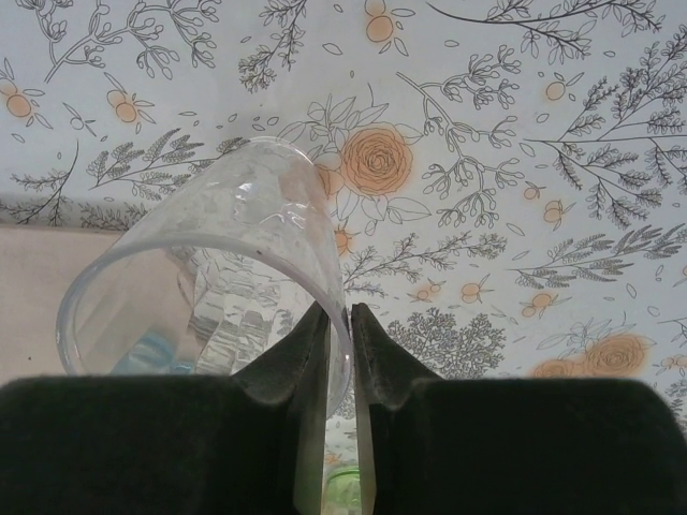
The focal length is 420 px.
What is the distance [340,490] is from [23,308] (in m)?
0.29

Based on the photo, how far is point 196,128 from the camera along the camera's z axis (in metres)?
0.23

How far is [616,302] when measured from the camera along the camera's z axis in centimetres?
27.2

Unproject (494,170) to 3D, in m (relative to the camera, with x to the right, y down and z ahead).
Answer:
(0.082, -0.048, 0.233)

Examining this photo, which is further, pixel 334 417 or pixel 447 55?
pixel 334 417

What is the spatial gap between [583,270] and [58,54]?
31.8cm

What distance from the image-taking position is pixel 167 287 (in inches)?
6.60

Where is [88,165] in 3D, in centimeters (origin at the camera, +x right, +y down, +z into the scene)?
(-14.7, -5.1, 23.9)

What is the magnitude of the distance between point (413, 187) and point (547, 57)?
9.1 cm

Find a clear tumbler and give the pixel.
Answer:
[215, 225]

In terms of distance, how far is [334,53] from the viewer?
0.681 feet

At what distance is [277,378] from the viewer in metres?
0.08

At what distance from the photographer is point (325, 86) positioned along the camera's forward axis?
0.706 feet

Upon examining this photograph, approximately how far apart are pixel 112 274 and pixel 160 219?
0.03m

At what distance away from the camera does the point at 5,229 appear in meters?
0.26

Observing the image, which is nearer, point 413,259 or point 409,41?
point 409,41

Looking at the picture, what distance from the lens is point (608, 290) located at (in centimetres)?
26.8

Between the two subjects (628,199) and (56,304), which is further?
(56,304)
